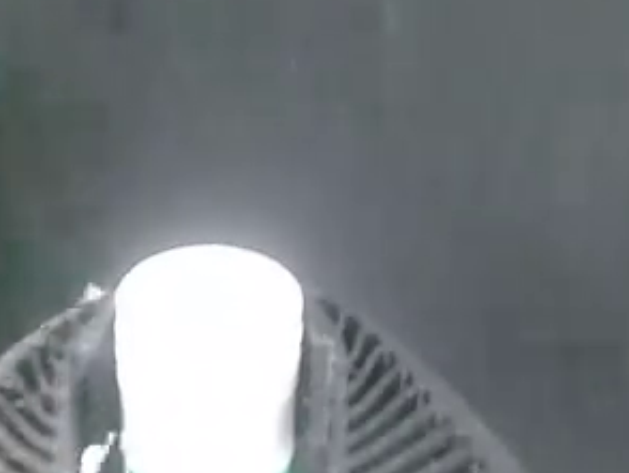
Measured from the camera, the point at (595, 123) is 11 inches away.
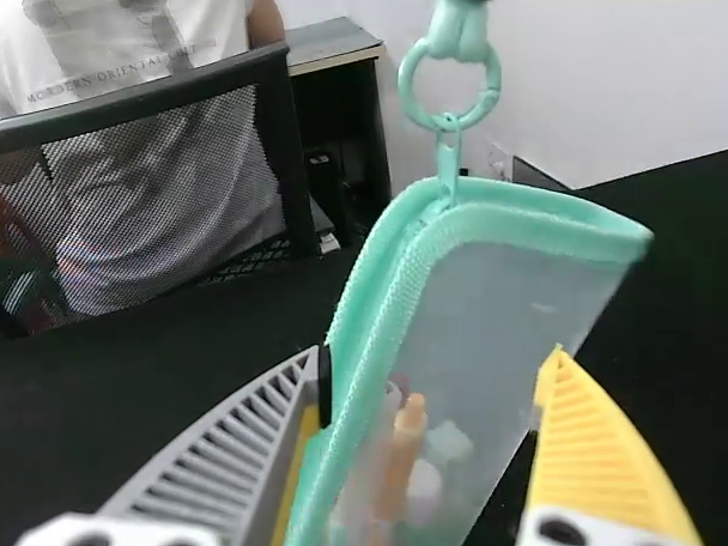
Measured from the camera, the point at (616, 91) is 45 inches away.
